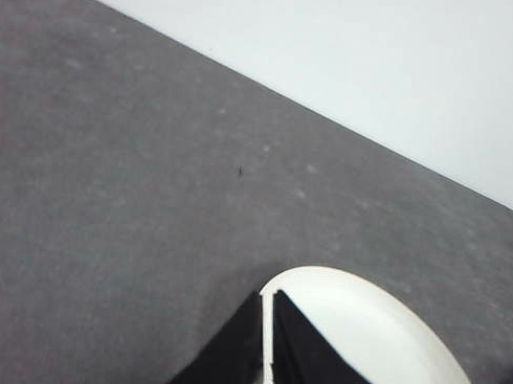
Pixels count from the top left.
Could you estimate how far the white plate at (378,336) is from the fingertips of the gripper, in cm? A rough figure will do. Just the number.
31
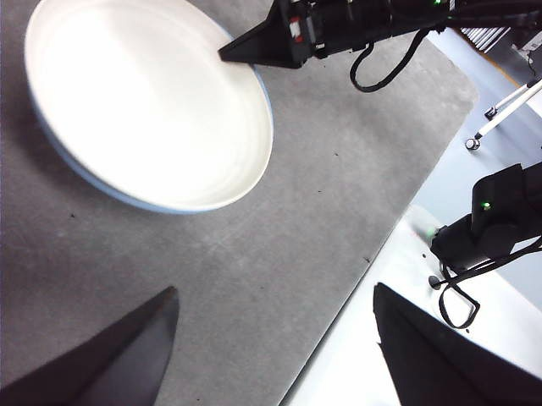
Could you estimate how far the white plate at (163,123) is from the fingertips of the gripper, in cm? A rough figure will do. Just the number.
27
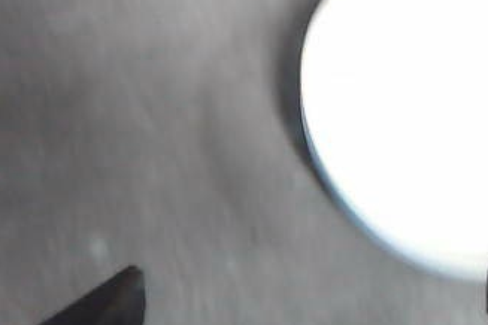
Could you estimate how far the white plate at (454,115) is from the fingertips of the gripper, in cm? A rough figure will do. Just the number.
32
